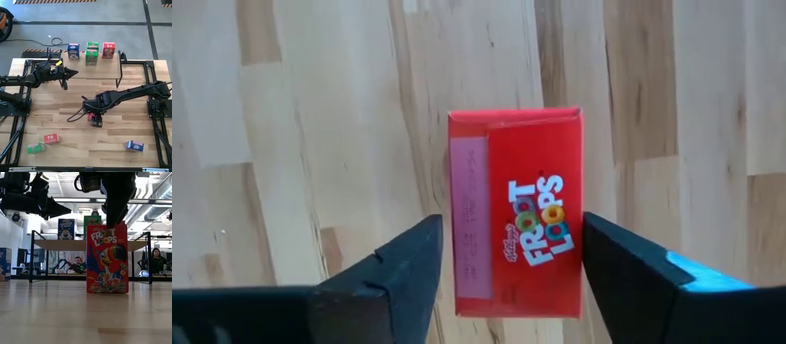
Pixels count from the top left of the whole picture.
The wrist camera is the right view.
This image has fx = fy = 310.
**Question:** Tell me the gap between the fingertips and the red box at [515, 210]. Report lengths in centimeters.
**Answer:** The Euclidean distance from the gripper fingertips to the red box at [515, 210] is 1.2 centimeters.

